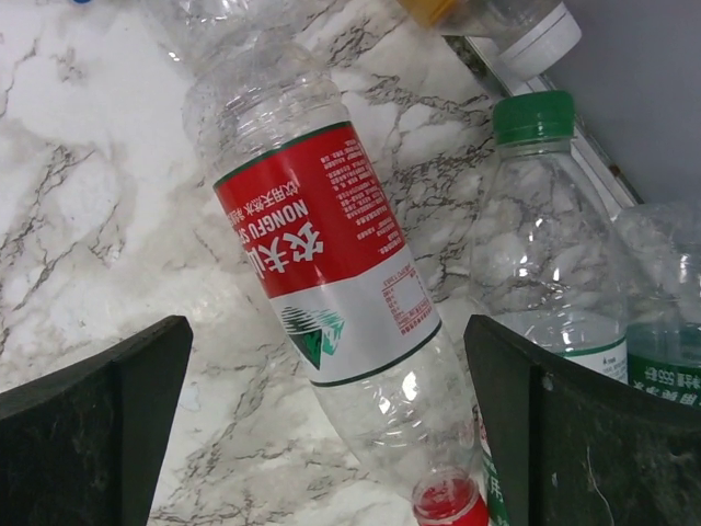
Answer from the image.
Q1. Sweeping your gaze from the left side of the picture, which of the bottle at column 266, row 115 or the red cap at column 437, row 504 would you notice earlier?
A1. The bottle.

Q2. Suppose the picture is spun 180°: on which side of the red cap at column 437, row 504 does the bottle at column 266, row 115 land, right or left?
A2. Right.

